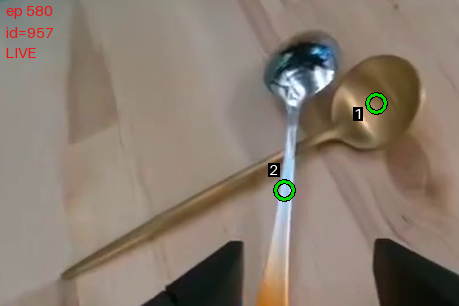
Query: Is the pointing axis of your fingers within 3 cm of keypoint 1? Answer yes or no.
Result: no
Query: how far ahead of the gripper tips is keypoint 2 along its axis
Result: Keypoint 2 is 5.7 cm ahead.
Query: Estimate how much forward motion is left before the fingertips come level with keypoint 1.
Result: 6.7 cm from the fingertips.
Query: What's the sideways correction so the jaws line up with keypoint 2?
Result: Estimate: 0.7 cm left.
